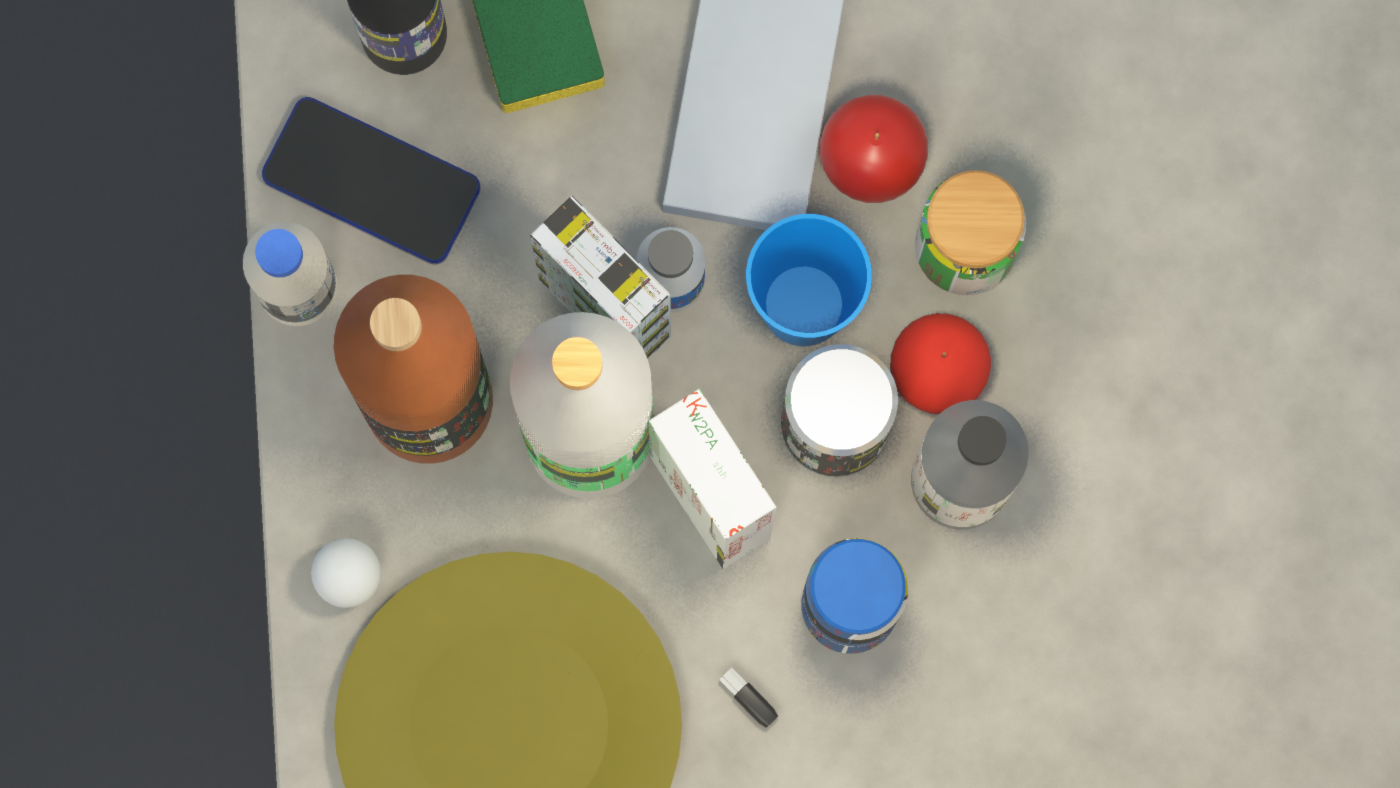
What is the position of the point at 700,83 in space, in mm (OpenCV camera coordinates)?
(0, -212, 2660)

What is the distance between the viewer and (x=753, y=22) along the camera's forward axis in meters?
2.67

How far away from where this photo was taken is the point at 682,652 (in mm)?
2628

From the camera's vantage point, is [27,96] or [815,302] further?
[27,96]

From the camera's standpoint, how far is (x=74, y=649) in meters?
3.47

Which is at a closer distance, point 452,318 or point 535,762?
point 452,318

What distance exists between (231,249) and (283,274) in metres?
1.00

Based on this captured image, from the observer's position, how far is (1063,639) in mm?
2630

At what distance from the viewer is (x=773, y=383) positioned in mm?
2656

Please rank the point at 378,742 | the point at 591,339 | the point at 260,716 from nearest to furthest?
the point at 591,339 → the point at 378,742 → the point at 260,716

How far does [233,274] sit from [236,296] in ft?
0.07

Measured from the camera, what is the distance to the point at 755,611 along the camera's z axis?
263.2 cm

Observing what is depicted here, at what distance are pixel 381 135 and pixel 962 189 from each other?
0.41 meters

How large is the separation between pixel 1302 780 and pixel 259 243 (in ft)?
2.57

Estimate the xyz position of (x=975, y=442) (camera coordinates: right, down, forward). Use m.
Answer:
(0.173, 0.031, 2.451)

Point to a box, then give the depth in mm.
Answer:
(600,275), 2499 mm

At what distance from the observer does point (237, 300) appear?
3.52 m

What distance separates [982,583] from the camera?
8.647ft
